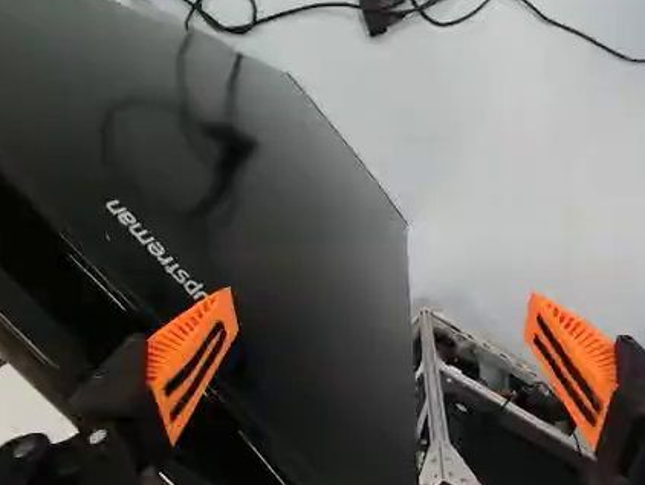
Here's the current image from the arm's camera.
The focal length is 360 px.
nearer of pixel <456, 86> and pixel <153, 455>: Pixel <153, 455>
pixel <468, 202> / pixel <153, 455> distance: 88 cm
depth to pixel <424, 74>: 82 cm
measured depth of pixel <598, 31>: 71 cm
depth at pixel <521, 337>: 95 cm
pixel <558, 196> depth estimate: 83 cm
